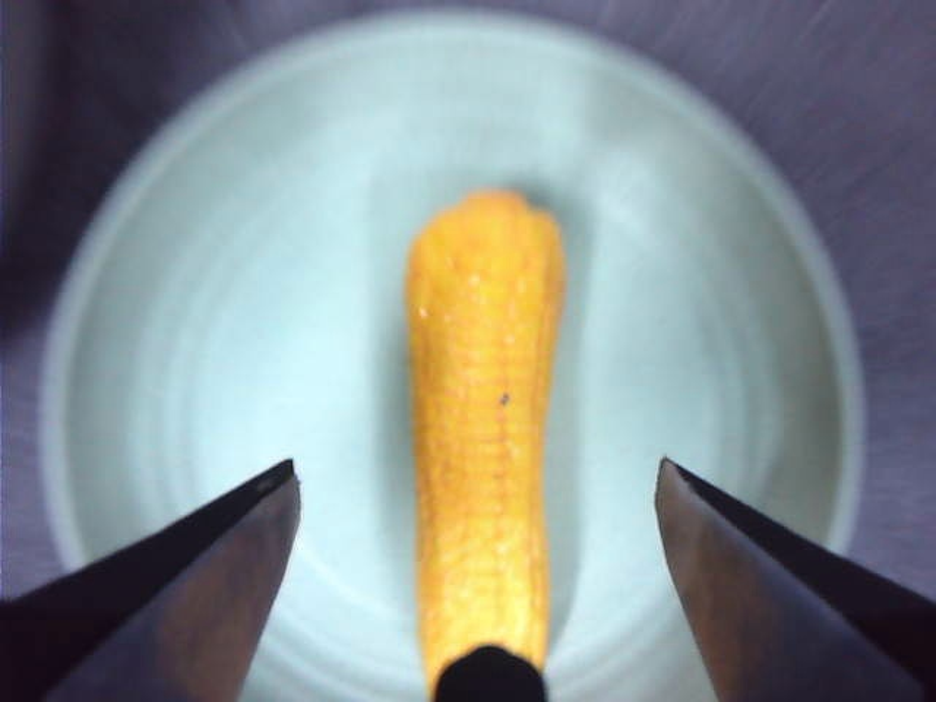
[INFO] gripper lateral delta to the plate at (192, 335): Left 8.1 cm
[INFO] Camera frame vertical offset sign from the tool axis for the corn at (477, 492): Down
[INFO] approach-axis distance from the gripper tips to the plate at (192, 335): 6.1 cm
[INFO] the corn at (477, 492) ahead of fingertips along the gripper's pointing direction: 1.7 cm
